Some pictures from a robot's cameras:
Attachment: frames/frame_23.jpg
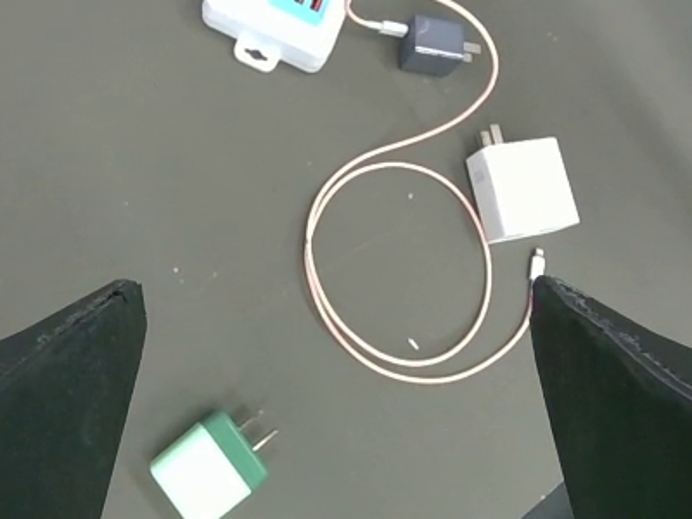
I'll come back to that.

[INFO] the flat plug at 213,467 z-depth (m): 0.333
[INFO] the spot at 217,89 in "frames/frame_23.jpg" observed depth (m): 0.394
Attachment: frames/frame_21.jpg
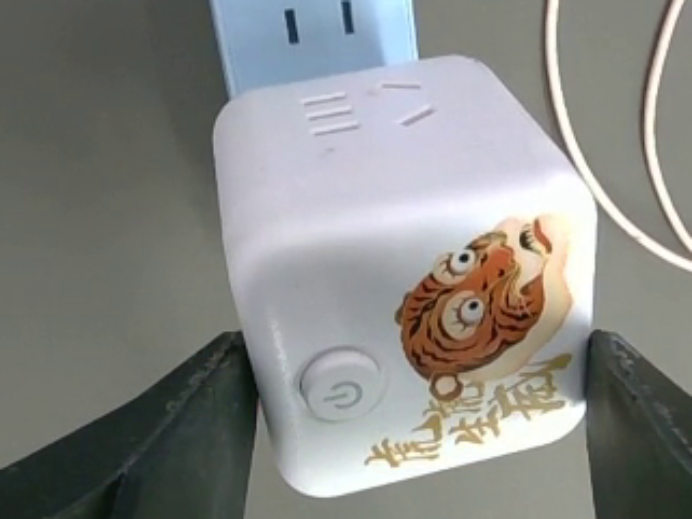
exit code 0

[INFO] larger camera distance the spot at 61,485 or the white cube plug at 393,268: white cube plug at 393,268
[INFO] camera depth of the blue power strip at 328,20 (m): 0.187
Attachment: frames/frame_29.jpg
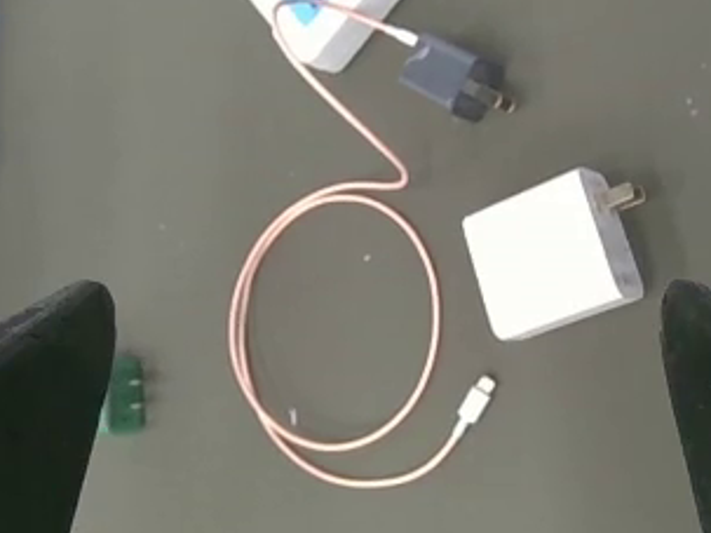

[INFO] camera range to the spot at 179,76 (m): 0.540
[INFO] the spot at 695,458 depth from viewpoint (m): 0.132
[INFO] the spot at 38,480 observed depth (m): 0.124
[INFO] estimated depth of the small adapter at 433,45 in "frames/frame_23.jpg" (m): 0.411
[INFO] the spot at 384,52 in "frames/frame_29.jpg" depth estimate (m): 0.451
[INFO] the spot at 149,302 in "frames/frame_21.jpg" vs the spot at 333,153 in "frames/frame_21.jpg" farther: spot at 149,302 in "frames/frame_21.jpg"
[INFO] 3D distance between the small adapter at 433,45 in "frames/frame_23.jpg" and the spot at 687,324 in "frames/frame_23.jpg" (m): 0.256
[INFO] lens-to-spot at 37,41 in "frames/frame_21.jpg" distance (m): 0.200
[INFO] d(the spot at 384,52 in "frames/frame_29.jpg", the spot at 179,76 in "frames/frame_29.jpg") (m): 0.148
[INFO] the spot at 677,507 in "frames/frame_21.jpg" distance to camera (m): 0.086
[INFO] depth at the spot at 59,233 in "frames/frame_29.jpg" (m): 0.598
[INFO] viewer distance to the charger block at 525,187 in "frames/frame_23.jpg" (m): 0.411
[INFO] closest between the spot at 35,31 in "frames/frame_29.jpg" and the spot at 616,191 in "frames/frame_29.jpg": spot at 616,191 in "frames/frame_29.jpg"
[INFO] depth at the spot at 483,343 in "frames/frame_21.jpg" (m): 0.133
